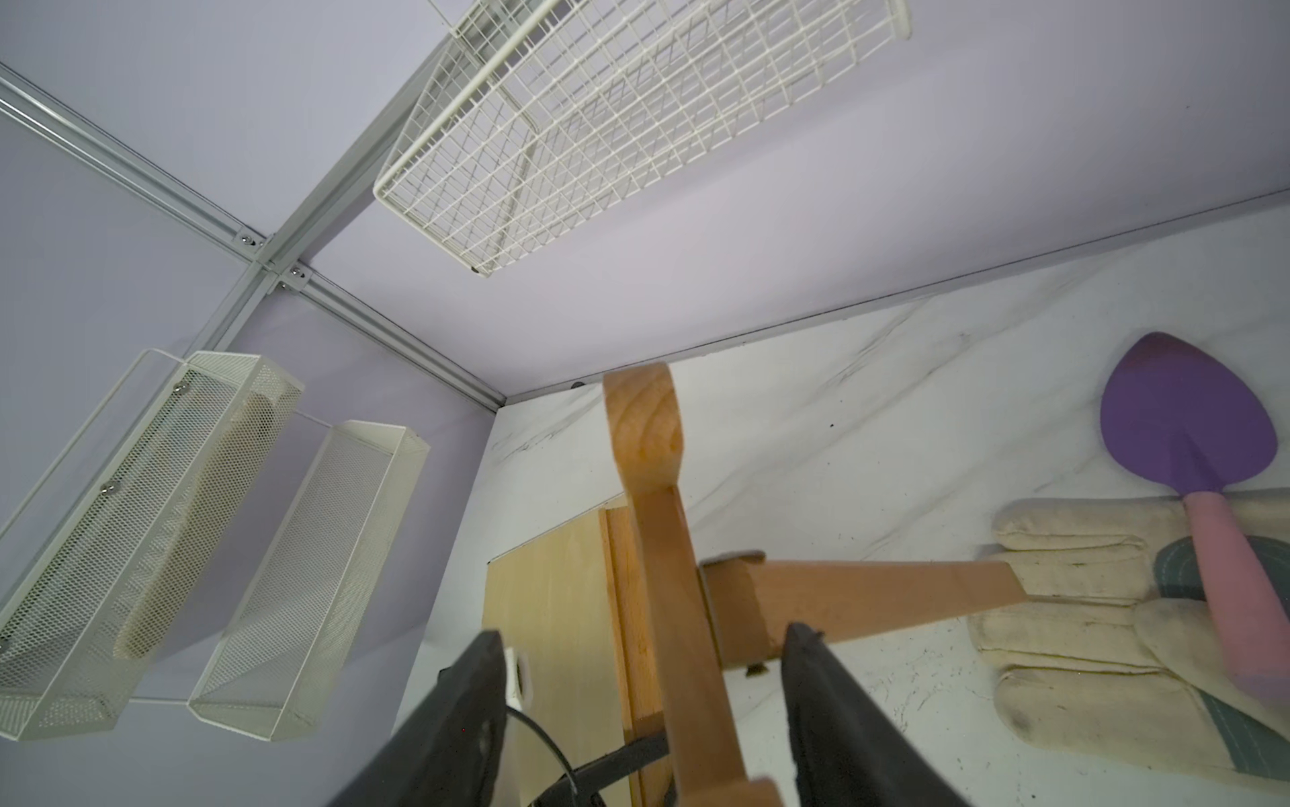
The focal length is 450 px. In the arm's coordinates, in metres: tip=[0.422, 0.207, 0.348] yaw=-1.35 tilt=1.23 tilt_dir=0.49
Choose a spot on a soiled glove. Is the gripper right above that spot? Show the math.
Soiled glove: at (1112, 682)
Spot straight below the gripper: (930, 750)
Gap right in the picture ≈ 0.107 m
Gap up in the picture ≈ 0.027 m
Picture right, in the arm's axes = (cos(yaw), sin(yaw)) = (cos(-1.35), sin(-1.35)) = (0.219, -0.976)
Picture up, in the arm's axes = (-sin(yaw), cos(yaw)) = (0.976, 0.219)
Move = gap right × picture right + gap up × picture up = 0.107 × (0.219, -0.976) + 0.027 × (0.976, 0.219) = (0.050, -0.099) m
Target = tip + move = (0.422, 0.207) + (0.050, -0.099) = (0.472, 0.108) m
Distance to move = √(0.050² + (-0.099)²) = 0.111 m
Lined up (within 0.02 m)? 0.111 ≥ 0.02, so no
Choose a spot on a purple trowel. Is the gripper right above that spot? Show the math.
Purple trowel: at (1157, 424)
Spot straight below the gripper: (930, 750)
Gap right in the picture ≈ 0.197 m
Gap up in the picture ≈ 0.161 m
Picture right, in the arm's axes = (cos(yaw), sin(yaw)) = (cos(-1.35), sin(-1.35)) = (0.219, -0.976)
Picture up, in the arm's axes = (-sin(yaw), cos(yaw)) = (0.976, 0.219)
Move = gap right × picture right + gap up × picture up = 0.197 × (0.219, -0.976) + 0.161 × (0.976, 0.219) = (0.200, -0.157) m
Target = tip + move = (0.422, 0.207) + (0.200, -0.157) = (0.622, 0.050) m
Distance to move = √(0.200² + (-0.157)²) = 0.254 m
Lined up (within 0.02 m)? 0.254 ≥ 0.02, so no
